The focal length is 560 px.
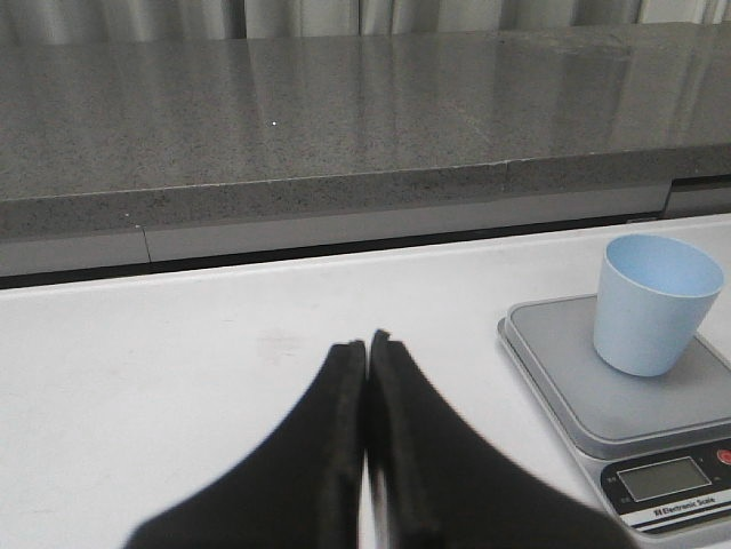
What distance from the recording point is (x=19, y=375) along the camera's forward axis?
458 mm

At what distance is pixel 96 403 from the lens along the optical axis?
0.435 metres

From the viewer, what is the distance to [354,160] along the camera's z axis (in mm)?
584

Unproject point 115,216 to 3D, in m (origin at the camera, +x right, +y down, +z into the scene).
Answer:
(-0.238, -0.031, 0.535)

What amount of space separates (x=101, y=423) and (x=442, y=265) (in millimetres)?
346

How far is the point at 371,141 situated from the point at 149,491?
1.339 ft

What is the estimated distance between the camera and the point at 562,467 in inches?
15.22

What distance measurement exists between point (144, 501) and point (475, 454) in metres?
0.358

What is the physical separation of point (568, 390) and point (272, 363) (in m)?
0.234

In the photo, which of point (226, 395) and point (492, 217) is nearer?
point (226, 395)

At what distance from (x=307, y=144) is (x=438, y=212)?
16.2 cm

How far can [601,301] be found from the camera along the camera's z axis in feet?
1.314

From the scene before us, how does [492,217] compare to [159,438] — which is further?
[492,217]

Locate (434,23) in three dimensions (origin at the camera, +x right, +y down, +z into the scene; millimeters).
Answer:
(134, -442, 1105)

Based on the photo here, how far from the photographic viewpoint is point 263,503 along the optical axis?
0.064 meters

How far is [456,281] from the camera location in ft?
1.864

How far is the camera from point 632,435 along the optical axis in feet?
1.201

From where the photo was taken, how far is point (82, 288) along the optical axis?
0.556m

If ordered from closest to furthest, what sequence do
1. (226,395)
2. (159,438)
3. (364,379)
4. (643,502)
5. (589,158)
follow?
(364,379)
(643,502)
(159,438)
(226,395)
(589,158)

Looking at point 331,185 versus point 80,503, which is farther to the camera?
point 331,185

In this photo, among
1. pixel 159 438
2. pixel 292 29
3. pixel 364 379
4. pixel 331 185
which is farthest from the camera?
pixel 292 29

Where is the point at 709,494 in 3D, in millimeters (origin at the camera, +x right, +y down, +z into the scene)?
(211, 151, 346)

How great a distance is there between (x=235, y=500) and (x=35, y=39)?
1.152 meters
